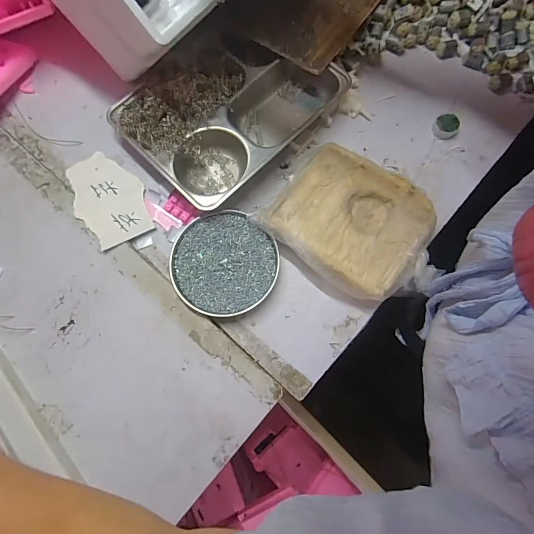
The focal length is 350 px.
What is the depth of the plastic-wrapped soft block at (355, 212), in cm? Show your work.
Edge pixels: (294, 172), (417, 275)
Actual size ≈ 20.7 cm
Size in the image = √((417 − 294)² + (275 − 172)²) = 160 px
Depth = focal length × actual size / size in the image = 350 × 20.7 / 160 = 45.3 cm
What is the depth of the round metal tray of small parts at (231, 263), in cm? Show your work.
Edge pixels: (168, 264), (279, 264)
Actual size ≈ 14.3 cm
Size in the image = 279 − 168 = 111 px
Depth = focal length × actual size / size in the image = 350 × 14.3 / 111 = 45.1 cm
